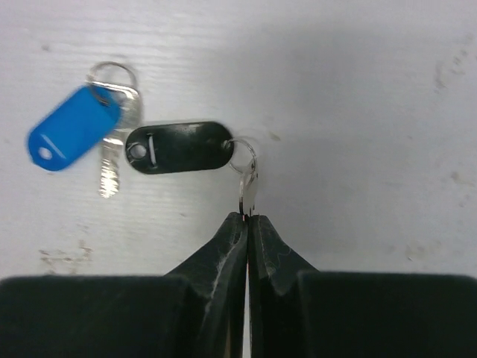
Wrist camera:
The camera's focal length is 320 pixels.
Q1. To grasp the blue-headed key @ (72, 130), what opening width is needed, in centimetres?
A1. 2.1 centimetres.

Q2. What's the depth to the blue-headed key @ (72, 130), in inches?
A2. 5.5 inches.

